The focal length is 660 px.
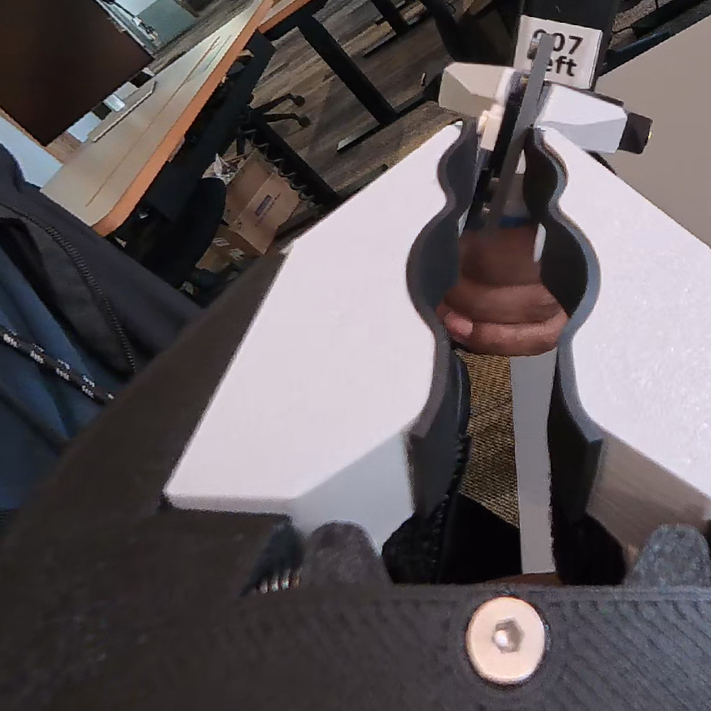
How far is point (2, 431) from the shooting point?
323 millimetres

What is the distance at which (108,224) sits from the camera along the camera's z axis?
54.78 inches

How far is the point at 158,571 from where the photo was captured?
7.0 centimetres

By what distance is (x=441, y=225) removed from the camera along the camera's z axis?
0.100 m

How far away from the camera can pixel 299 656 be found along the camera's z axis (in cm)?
5.9

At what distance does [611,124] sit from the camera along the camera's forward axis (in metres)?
0.180

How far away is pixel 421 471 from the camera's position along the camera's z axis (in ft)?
0.254

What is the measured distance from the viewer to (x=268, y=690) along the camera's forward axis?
0.058m
